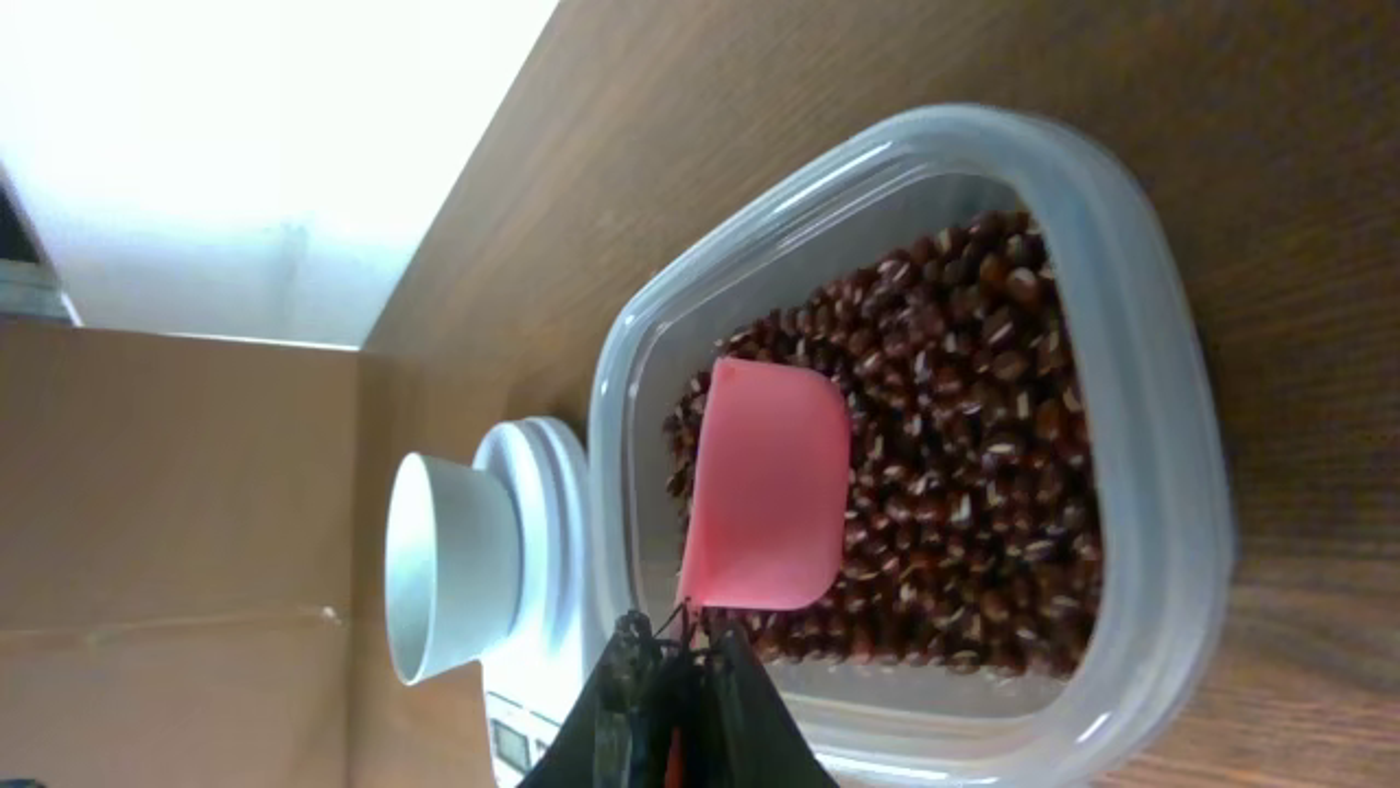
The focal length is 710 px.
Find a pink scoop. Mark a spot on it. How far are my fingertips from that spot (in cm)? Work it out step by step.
Where the fingertips would meet: at (692, 653), depth ≈ 9.5 cm
Pink scoop: at (760, 565), depth ≈ 10.5 cm
Ahead = object depth − fingertip depth = 10.5 − 9.5 = 1.0 cm
Right of the fingertips ≈ 1.0 cm
Down from the fingertips ≈ -0.9 cm
Distance = √(ahead² + right² + down²) = √(1.0² + 1.0² + (-0.9)²) = 1.7 cm
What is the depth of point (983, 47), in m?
0.20
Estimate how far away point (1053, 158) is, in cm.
10.2
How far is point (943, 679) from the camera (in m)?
0.15
